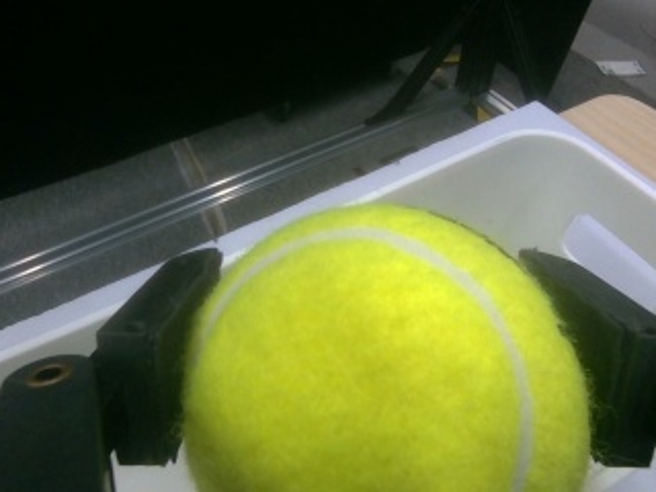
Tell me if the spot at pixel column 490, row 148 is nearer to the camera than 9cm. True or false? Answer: False.
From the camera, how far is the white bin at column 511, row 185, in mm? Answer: 176mm.
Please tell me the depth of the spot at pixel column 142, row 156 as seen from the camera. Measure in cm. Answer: 128cm.
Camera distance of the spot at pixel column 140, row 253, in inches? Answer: 43in.
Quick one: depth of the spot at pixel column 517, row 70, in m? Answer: 1.20m.
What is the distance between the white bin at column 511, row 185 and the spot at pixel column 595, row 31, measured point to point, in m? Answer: 1.91m.
